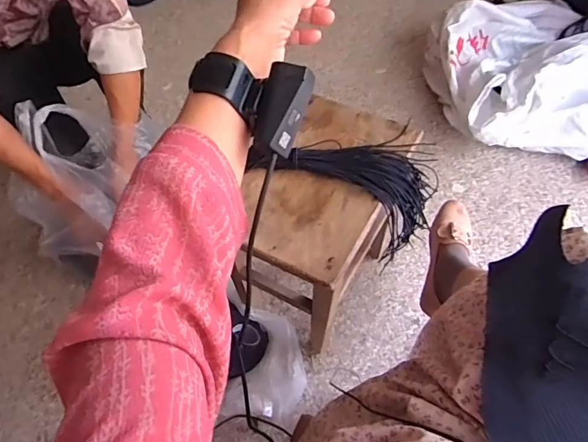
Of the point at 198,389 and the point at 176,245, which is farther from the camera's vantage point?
the point at 176,245

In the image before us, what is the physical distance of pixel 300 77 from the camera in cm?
33.0

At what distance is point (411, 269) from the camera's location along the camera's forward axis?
3.410ft

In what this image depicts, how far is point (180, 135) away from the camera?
0.996 feet

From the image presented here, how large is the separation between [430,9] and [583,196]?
1141 mm

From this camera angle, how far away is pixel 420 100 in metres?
1.369

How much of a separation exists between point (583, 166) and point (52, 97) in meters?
1.446

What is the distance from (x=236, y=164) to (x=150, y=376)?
0.591ft

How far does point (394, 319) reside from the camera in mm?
968

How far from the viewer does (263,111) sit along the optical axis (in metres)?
0.333

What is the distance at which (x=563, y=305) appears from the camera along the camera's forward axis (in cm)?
37.2

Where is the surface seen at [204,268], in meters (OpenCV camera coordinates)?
(-0.059, 0.032, 0.272)

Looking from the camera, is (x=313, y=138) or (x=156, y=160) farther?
(x=313, y=138)

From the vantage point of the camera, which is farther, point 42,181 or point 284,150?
point 42,181

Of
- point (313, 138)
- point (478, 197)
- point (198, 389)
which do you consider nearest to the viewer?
point (198, 389)

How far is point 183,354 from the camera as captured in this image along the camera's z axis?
0.226 m

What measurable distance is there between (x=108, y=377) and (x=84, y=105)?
1.458 m

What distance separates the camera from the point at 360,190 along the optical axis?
64.6 cm

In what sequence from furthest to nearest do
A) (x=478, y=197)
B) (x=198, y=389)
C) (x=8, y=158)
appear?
(x=478, y=197) → (x=8, y=158) → (x=198, y=389)

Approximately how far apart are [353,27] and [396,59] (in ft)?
0.604

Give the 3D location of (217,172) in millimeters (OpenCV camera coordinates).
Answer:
(-56, -35, 308)

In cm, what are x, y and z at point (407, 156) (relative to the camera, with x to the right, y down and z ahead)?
(18.6, -10.3, 68.7)

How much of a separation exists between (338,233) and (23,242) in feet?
3.065
